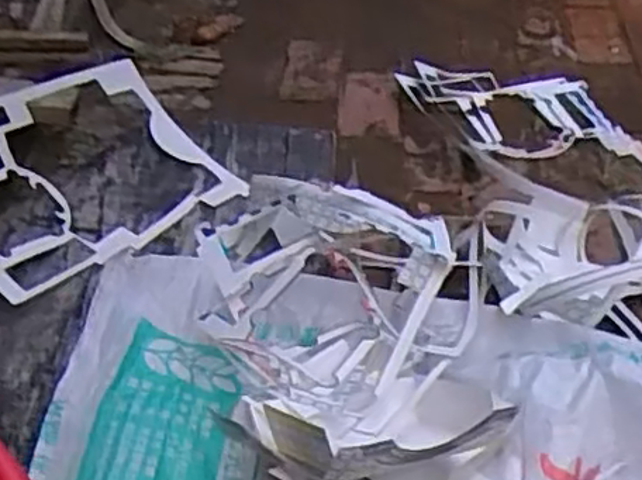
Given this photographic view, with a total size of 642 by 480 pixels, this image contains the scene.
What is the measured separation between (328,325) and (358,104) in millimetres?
606

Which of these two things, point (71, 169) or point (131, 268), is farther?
point (71, 169)

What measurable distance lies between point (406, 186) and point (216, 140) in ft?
1.088

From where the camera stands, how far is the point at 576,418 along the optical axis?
3.303 ft

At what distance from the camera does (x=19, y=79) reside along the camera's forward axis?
1389 millimetres

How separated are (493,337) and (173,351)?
16.25 inches

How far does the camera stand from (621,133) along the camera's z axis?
5.118ft

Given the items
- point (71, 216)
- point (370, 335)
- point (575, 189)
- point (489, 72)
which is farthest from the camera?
point (489, 72)

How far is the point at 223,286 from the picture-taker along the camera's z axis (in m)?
1.167

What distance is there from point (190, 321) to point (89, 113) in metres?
0.555

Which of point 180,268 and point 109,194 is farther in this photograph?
point 109,194

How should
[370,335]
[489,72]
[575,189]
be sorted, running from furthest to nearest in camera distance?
[489,72], [575,189], [370,335]

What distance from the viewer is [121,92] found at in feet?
5.015

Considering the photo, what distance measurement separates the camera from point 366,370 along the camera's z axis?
1.070m

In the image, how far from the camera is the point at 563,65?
174.8cm

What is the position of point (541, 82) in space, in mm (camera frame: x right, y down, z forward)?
(403, -288, 1669)

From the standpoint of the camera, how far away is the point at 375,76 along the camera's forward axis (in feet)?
5.660

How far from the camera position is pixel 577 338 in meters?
1.120

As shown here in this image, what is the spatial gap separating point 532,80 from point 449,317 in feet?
2.098

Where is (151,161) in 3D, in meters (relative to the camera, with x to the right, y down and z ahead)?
(-0.274, -0.127, 1.458)

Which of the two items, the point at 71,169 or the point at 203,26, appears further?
the point at 203,26

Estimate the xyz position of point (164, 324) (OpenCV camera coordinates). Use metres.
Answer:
(-0.204, 0.110, 1.166)

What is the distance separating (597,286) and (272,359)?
0.408 m
